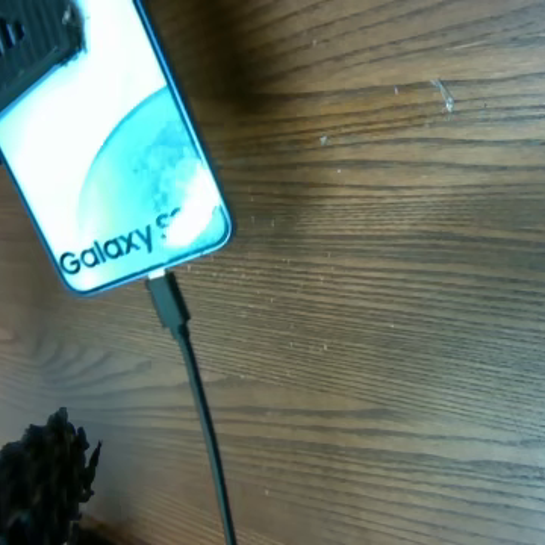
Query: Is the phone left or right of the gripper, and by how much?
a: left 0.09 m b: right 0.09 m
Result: a
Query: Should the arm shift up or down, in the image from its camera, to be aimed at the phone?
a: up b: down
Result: a
